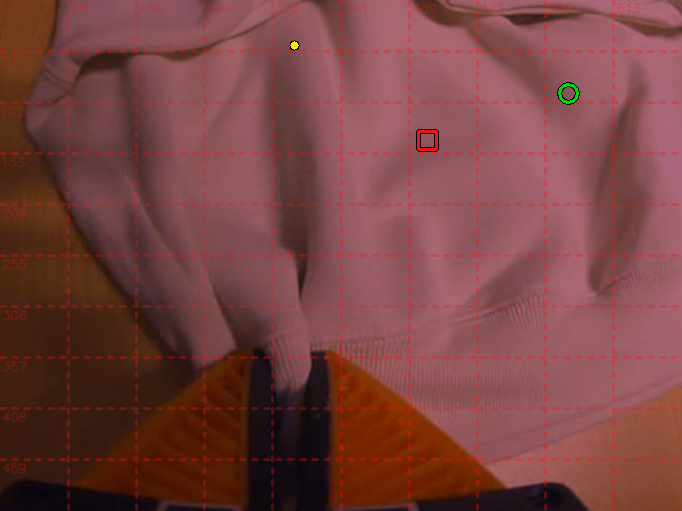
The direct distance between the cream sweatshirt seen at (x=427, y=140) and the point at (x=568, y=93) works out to 7.0 cm.
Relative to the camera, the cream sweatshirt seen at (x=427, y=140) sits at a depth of 18.8 cm.
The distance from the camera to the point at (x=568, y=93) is 19.7 cm.
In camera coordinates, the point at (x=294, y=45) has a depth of 18.8 cm.
